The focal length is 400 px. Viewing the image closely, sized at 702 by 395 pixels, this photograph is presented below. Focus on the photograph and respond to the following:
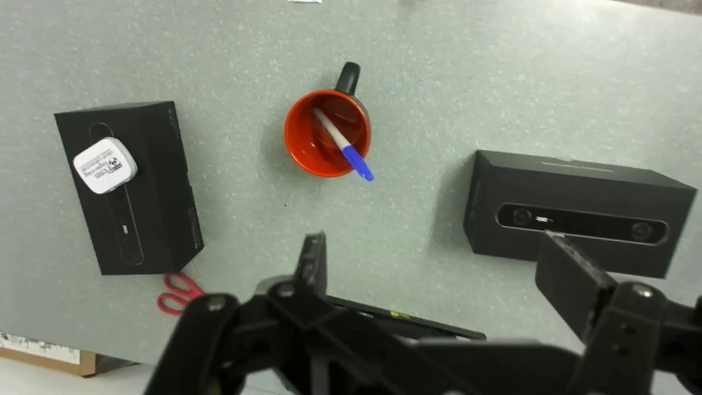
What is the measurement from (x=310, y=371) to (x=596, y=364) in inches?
2.47

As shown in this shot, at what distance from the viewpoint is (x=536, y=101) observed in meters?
0.452

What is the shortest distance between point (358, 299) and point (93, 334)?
423 millimetres

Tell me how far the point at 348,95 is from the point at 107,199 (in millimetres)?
303

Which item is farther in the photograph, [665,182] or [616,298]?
[665,182]

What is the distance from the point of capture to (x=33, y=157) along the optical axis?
53.9 centimetres

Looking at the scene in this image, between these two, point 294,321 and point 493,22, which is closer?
point 294,321

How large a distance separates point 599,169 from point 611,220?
0.198 feet

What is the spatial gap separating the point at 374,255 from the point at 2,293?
0.577 metres

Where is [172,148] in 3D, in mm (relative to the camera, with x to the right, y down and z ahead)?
(-219, -61, 488)

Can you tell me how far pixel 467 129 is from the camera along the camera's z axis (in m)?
0.469

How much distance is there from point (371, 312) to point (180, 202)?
28.7 cm

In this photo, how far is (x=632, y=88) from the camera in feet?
1.437

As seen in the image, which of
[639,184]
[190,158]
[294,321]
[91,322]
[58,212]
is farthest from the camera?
[91,322]

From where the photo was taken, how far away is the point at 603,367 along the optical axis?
7.8 centimetres

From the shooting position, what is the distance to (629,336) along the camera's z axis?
0.293 feet

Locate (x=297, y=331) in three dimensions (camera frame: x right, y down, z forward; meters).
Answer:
(-0.014, 0.033, 0.101)

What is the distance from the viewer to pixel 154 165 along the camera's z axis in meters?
0.453

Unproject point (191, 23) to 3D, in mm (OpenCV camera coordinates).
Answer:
(-186, -202, 464)

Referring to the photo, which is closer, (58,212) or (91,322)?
(58,212)

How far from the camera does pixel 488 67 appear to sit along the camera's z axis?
1.463 feet

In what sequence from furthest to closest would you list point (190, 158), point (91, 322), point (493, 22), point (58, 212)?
point (91, 322)
point (58, 212)
point (190, 158)
point (493, 22)

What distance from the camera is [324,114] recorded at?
477mm
